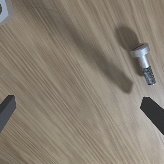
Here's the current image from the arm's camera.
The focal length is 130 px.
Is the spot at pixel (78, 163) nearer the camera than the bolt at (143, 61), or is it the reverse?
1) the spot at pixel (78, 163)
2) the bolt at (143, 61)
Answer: 2) the bolt at (143, 61)
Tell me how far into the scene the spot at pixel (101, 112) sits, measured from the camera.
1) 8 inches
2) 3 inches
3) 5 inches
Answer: 3) 5 inches
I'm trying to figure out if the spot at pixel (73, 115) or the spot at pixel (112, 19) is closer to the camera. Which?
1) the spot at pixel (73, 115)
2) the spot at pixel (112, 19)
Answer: 2) the spot at pixel (112, 19)
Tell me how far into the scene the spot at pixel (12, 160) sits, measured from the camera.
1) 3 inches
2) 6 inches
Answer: 2) 6 inches
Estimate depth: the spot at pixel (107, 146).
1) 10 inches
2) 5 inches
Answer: 2) 5 inches
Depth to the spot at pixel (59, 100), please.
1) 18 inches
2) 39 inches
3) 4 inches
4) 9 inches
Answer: 3) 4 inches
